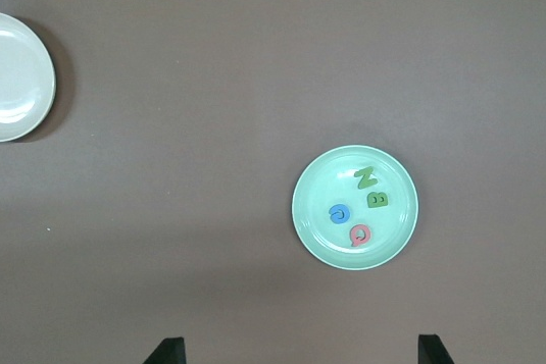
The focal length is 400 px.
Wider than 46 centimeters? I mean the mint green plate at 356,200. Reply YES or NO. NO
